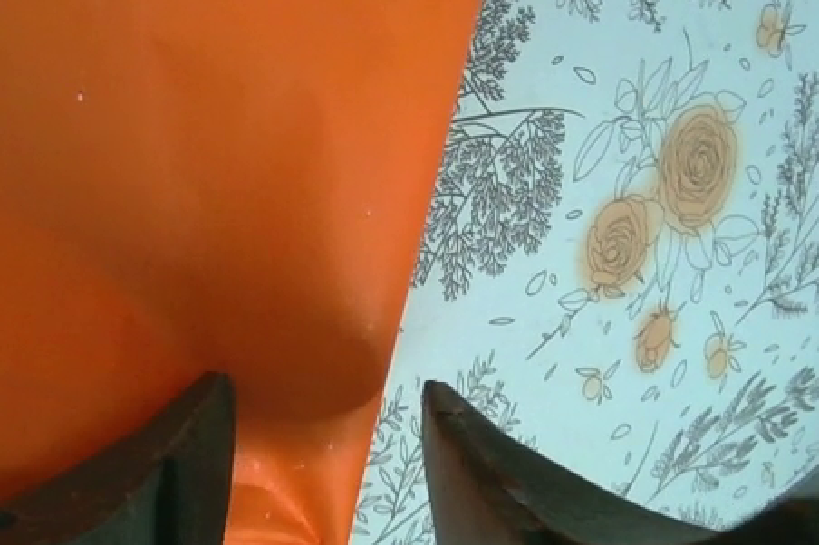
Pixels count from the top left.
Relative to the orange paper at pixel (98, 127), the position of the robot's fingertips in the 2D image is lower.
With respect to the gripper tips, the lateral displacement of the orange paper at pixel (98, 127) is 0.040m to the left.
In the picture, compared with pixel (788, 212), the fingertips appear lower.
